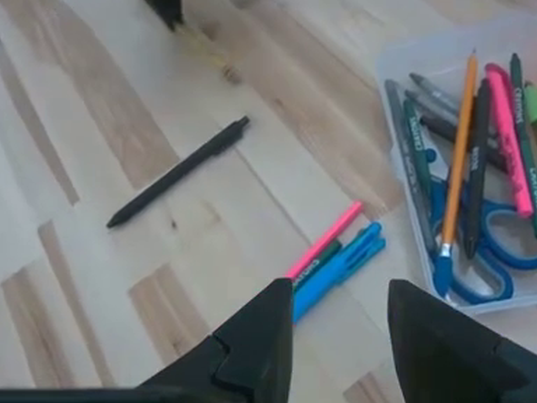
- Would taping a card over the left half of the image leave the blue pen @ <367, 244> mostly uncovered?
- yes
- If a cover slid in from the right edge of the image, would the blue pen @ <367, 244> be hidden before or after the pink pen @ <497, 80>?
- after
- If the camera had to face the pink pen @ <497, 80> squarely, which way would it rotate, right or left?
- right
- Should someone push the scissors leftward, as the camera sees it, to bring it within the gripper's reach?
- yes
- If you were moving the scissors instead, would you move it left or right, as the camera sees it, to put it dead centre?
- left
